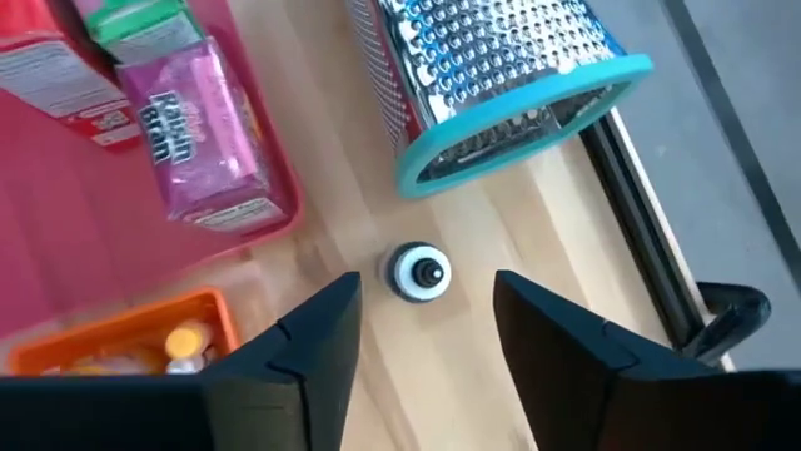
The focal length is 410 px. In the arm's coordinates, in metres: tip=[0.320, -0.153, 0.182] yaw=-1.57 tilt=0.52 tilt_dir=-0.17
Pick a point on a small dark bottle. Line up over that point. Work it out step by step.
Small dark bottle: pixel (418, 273)
Where the gripper would land: (400, 288)
Offset right in the image ≈ 0.009 m
Offset up in the image ≈ 0.008 m
Image right, in the arm's axes = (cos(yaw), sin(yaw)) = (cos(-1.57), sin(-1.57)) = (0.001, -1.000)
Image up, in the arm's axes = (-sin(yaw), cos(yaw)) = (1.000, 0.001)
Move = offset right · image right + offset up · image up = 0.009 · (0.001, -1.000) + 0.008 · (1.000, 0.001) = (0.008, -0.009) m
New position = tip + move = (0.320, -0.153) + (0.008, -0.009) = (0.328, -0.162) m
Length of the move = √(0.008² + (-0.009)²) = 0.012 m
Lined up already (within 0.02 m)? 0.012 < 0.02, so yes
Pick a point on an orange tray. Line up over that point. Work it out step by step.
Orange tray: pixel (119, 332)
Where the gripper would land: (400, 288)
Offset right in the image ≈ -0.159 m
Offset up in the image ≈ -0.026 m
Image right, in the arm's axes = (cos(yaw), sin(yaw)) = (cos(-1.57), sin(-1.57)) = (0.001, -1.000)
Image up, in the arm's axes = (-sin(yaw), cos(yaw)) = (1.000, 0.001)
Move = offset right · image right + offset up · image up = -0.159 · (0.001, -1.000) + (-0.026) · (1.000, 0.001) = (-0.026, 0.159) m
New position = tip + move = (0.320, -0.153) + (-0.026, 0.159) = (0.294, 0.006) m
Length of the move = √((-0.026)² + 0.159²) = 0.161 m
Lined up already (within 0.02 m)? 0.161 ≥ 0.02, so no
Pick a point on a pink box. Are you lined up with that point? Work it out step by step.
Pink box: pixel (202, 144)
Where the gripper would land: (400, 288)
Offset right in the image ≈ -0.086 m
Offset up in the image ≈ 0.059 m
Image right, in the arm's axes = (cos(yaw), sin(yaw)) = (cos(-1.57), sin(-1.57)) = (0.001, -1.000)
Image up, in the arm's axes = (-sin(yaw), cos(yaw)) = (1.000, 0.001)
Move = offset right · image right + offset up · image up = -0.086 · (0.001, -1.000) + 0.059 · (1.000, 0.001) = (0.059, 0.086) m
New position = tip + move = (0.320, -0.153) + (0.059, 0.086) = (0.379, -0.067) m
Length of the move = √(0.059² + 0.086²) = 0.104 m
Lined up (within 0.02 m)? 0.104 ≥ 0.02, so no
